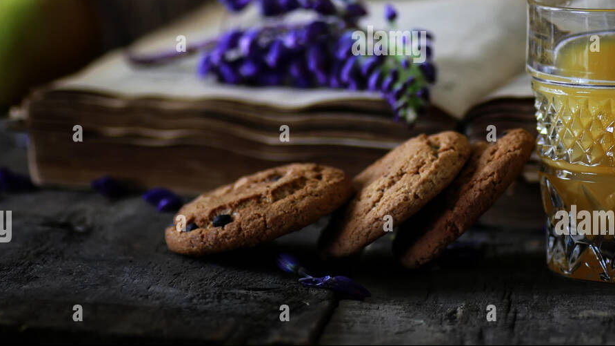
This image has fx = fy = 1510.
How far is the chocolate chip cookie at pixel (258, 208) from where the picture was taken? In cm, please. Leave out the unit.
49.7
How far is the stack of cookie at pixel (361, 202) from where the picture was taken? In cm, please. Leave out the unit.
49.9
How far is point (567, 50) from where the picture was taken? In cm, please. Leave out the unit.
49.0
How far is point (565, 91) from where the picture was taken? In cm, please. Leave out the unit.
49.0
How far is point (607, 175) from where the picture was taken? In cm, please. Leave out the unit.
48.5
How far is point (589, 140) from where the picture was taken? In cm, please. Leave out the unit.
48.7
Find the real distance, not the image one, between the chocolate chip cookie at pixel (258, 208) and the stack of cookie at pixel (361, 202). In cm, please. Leave out the unit.
3.4
